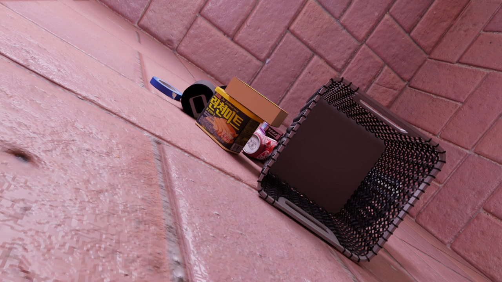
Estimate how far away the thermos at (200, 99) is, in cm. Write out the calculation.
Edges: (207, 80), (185, 112)
True size parallel to the image plane ≈ 10.7 cm
Size in the image = sqrt((207 - 185)^2 + (112 - 80)^2) = 39 px
Focal length ≈ 360 px
Distance = focal length * true size / size in the image = 360 * 10.7 / 39 = 98.8 cm
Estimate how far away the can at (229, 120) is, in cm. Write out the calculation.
Edges: (205, 105), (249, 139)
True size parallel to the image plane ≈ 12.7 cm
Size in the image = sqrt((249 - 205)^2 + (139 - 105)^2) = 56 px
Distance = focal length * true size / size in the image = 360 * 12.7 / 56 = 81.6 cm
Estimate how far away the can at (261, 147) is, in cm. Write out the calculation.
Edges: (266, 136), (250, 157)
True size parallel to the image plane ≈ 6.7 cm
Size in the image = sqrt((266 - 250)^2 + (157 - 136)^2) = 26 px
Distance = focal length * true size / size in the image = 360 * 6.7 / 26 = 92.8 cm
